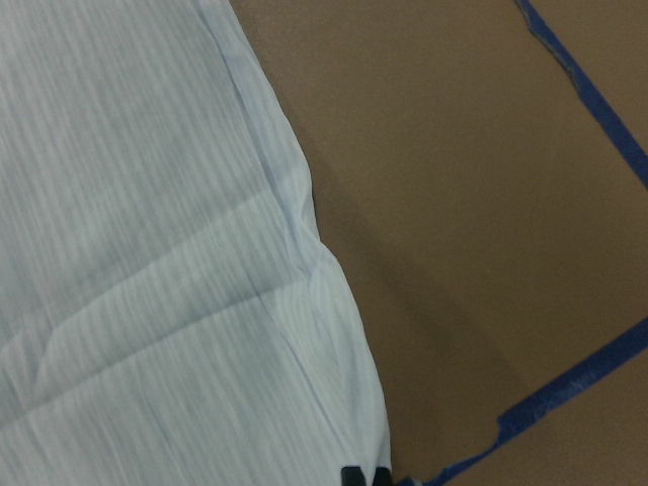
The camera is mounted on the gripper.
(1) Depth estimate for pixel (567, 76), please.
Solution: Roughly 22.1 centimeters from the viewpoint.
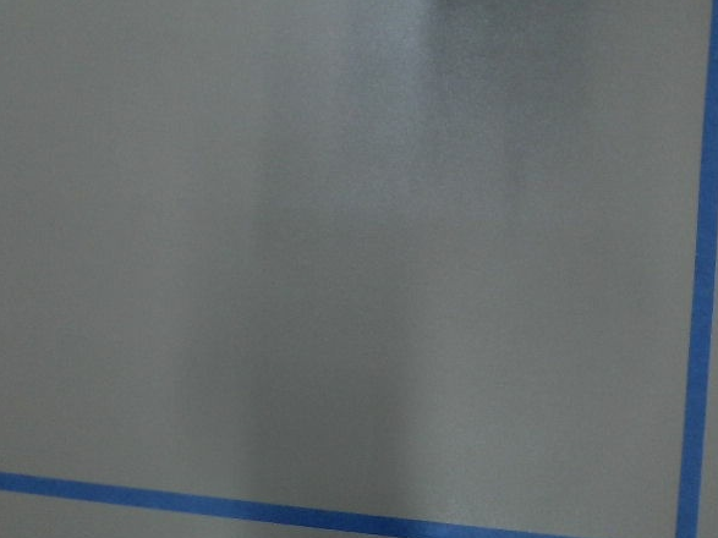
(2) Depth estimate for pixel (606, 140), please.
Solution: Roughly 28.5 centimeters from the viewpoint.
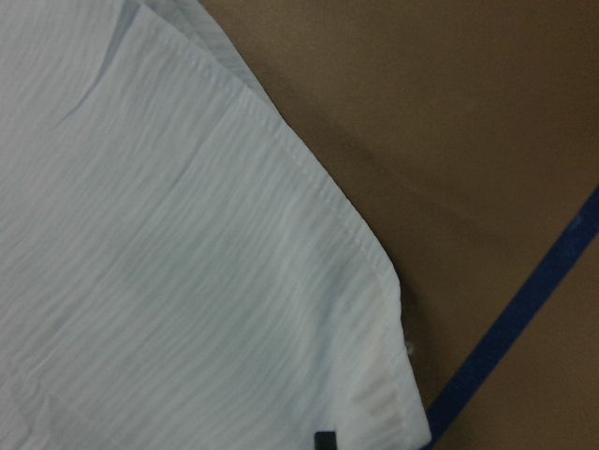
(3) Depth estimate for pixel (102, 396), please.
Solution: Roughly 19.8 centimeters from the viewpoint.
